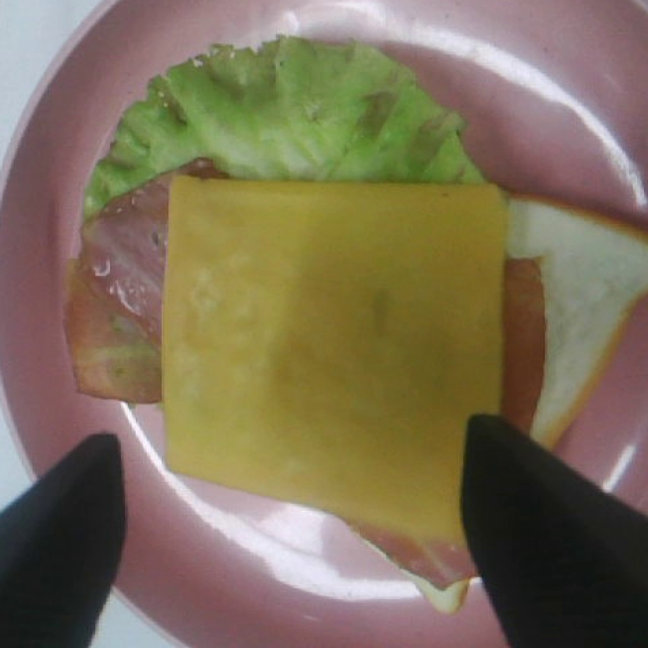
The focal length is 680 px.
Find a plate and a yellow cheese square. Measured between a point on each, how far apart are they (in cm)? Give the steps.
Plate: pixel (586, 103), depth ≈ 16.2 cm
Yellow cheese square: pixel (332, 336), depth ≈ 15.9 cm
Offset across the image ≈ 8.1 cm
Depth offset = 16.2 − 15.9 = 0.3 cm
Straight-line distance = √(offset across the image² + depth offset²) = √(8.1² + 0.3²) = 8.1 cm
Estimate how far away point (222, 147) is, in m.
0.18
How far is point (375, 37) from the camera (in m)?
0.18
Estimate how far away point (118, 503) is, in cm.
11.1
